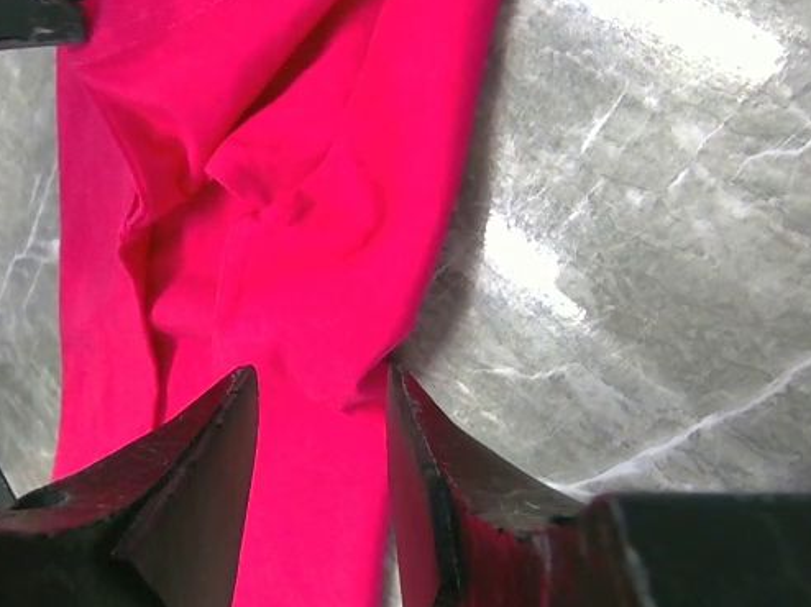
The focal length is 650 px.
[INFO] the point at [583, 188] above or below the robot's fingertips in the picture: above
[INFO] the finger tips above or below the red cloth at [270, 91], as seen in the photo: below
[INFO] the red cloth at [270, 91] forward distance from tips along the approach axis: 0.120 m
